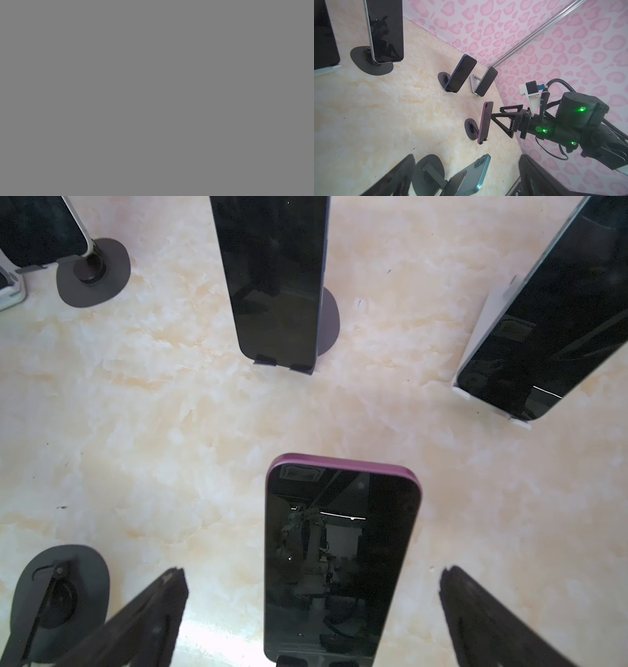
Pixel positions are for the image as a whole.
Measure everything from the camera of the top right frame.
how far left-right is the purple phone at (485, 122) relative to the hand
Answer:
Right by 7.1 cm
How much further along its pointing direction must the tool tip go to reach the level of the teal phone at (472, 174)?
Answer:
6.0 cm
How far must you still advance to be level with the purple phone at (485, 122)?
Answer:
25.5 cm
